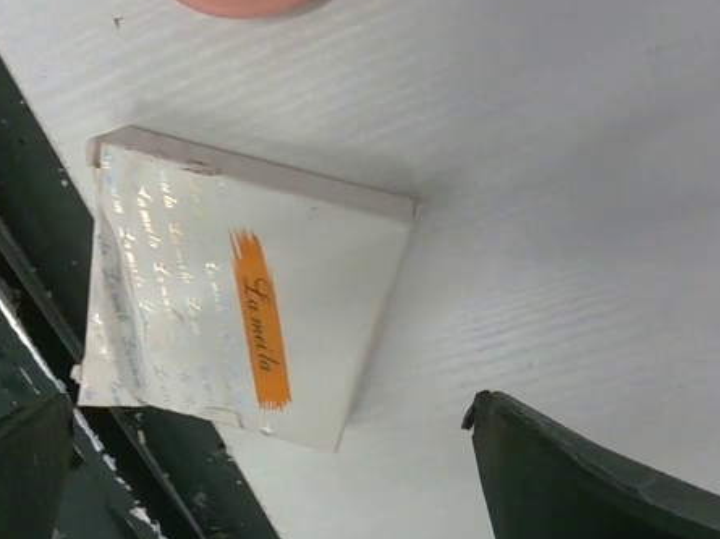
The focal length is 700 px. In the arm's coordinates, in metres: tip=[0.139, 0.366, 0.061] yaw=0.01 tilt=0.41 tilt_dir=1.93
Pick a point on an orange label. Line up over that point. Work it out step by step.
Orange label: pixel (248, 258)
Going straight down, the gripper lands at: (291, 318)
Offset right in the picture ≈ -0.011 m
Offset up in the picture ≈ 0.017 m
Picture right, in the arm's axes = (cos(yaw), sin(yaw)) = (cos(0.01), sin(0.01)) = (1.000, 0.010)
Picture up, in the arm's axes = (-sin(yaw), cos(yaw)) = (-0.010, 1.000)
Move = offset right × picture right + offset up × picture up = -0.011 × (1.000, 0.010) + 0.017 × (-0.010, 1.000) = (-0.011, 0.017) m
Goal = tip + move = (0.139, 0.366) + (-0.011, 0.017) = (0.128, 0.383) m
Distance to move = √((-0.011)² + 0.017²) = 0.02025 m
Lined up before the move (within 0.02 m)? 0.02025 ≥ 0.02, so no
